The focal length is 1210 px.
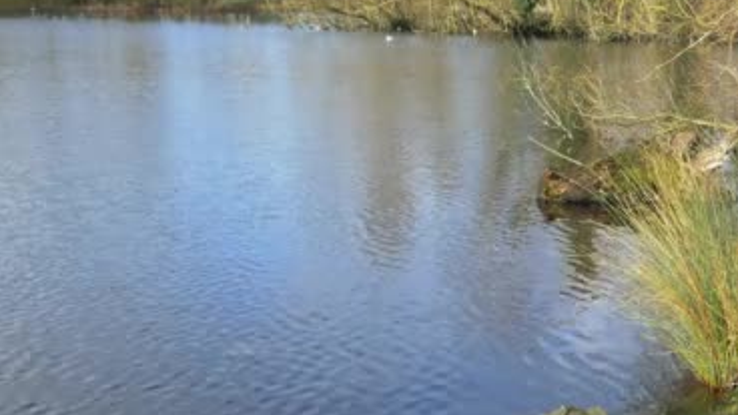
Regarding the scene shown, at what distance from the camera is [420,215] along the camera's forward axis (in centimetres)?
1679

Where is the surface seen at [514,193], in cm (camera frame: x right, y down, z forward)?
(226, -22, 1875)

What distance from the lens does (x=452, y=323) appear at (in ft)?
38.6

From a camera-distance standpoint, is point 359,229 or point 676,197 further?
point 359,229

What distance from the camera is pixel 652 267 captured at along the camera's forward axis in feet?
29.8

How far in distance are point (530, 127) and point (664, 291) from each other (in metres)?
16.0

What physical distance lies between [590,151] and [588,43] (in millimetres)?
12242

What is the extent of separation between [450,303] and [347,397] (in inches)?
116

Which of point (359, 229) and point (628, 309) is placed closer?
point (628, 309)

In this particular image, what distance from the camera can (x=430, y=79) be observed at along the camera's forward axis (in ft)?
107

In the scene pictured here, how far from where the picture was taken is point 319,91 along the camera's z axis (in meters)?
30.5

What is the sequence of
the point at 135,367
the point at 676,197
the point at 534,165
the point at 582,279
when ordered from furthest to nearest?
the point at 534,165 > the point at 582,279 > the point at 135,367 > the point at 676,197

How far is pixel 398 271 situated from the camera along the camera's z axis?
1379 cm

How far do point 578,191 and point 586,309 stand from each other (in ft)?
19.9

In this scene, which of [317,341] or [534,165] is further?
[534,165]

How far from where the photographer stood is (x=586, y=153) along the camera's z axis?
20.7m

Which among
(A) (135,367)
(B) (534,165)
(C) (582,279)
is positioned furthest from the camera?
(B) (534,165)

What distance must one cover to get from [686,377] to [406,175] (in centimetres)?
1027

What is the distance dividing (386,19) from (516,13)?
5906 mm

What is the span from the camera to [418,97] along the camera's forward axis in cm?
2918

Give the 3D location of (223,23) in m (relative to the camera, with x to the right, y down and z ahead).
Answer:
(-7.66, -9.75, 65.16)

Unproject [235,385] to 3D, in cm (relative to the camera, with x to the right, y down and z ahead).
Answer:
(-109, 147, 1001)

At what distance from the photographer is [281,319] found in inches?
464
